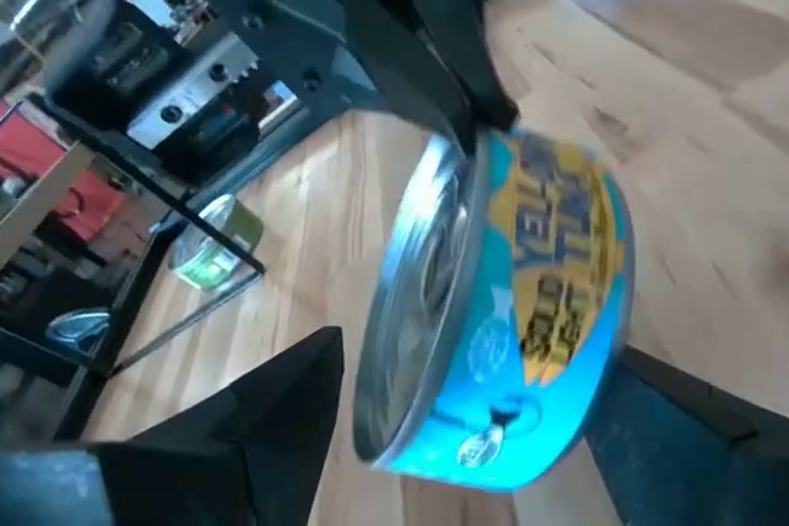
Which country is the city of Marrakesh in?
Morocco

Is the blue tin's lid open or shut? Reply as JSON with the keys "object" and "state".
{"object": "blue tin", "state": "shut"}

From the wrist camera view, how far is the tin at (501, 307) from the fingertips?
3.3 cm

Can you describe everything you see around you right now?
A blue tin with a yellow design and a ring-pull lid is tilted among dark gripper parts, above a light wooden surface. Another tin, with a green label, is further back near a thin black frame. The background on the left is cluttered and includes something red.

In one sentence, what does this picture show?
It shows a close view of a tilted blue and yellow tin among dark gripper parts over a wooden surface, with another tin in the background.

